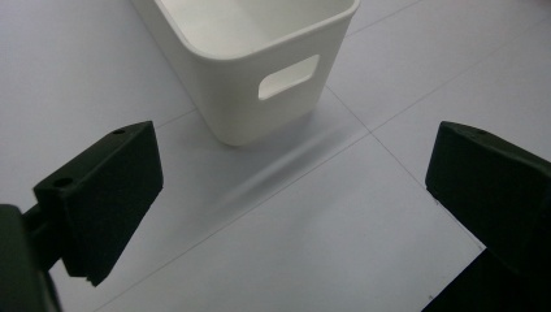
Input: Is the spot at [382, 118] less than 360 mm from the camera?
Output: yes
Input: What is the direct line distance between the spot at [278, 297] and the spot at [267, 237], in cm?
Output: 3.5 cm
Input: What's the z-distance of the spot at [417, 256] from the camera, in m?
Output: 0.179 m
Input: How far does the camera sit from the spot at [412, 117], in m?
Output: 0.229 m
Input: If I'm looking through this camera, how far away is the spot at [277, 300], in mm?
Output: 163 mm
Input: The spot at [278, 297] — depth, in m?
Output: 0.164 m
